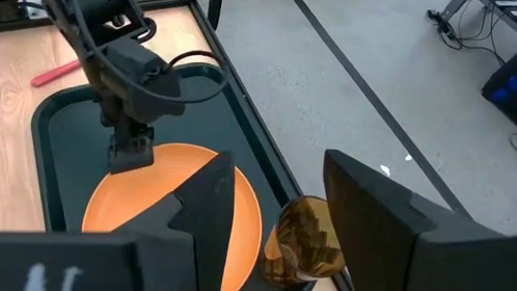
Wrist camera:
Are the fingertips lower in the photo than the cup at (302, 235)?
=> no
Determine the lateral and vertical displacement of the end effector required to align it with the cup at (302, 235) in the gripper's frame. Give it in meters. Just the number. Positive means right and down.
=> (0.068, 0.275)
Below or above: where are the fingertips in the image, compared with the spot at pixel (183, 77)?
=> below
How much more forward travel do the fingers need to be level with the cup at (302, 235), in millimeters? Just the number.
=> 277
